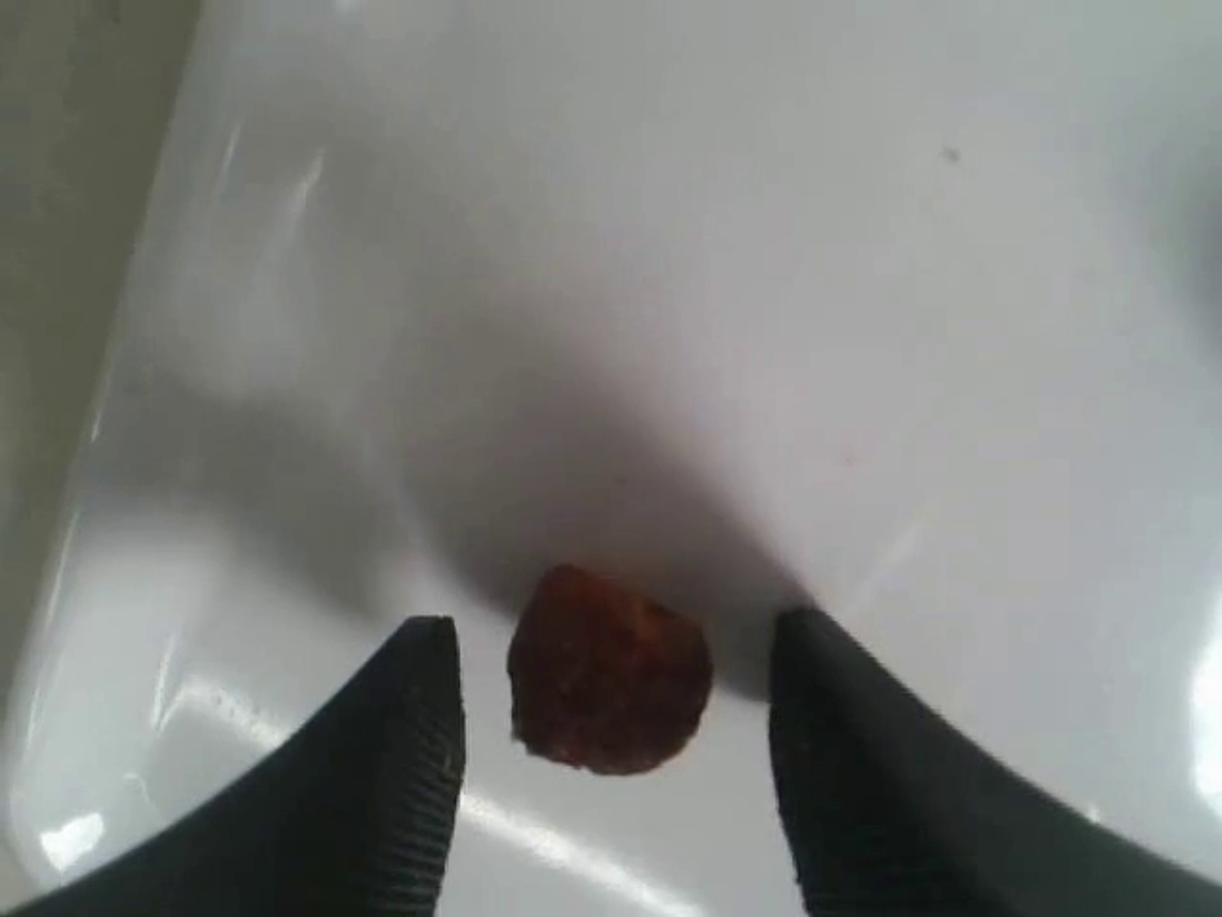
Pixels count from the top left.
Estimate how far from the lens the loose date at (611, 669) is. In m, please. 0.107 m
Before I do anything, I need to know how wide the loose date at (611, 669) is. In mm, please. 25 mm
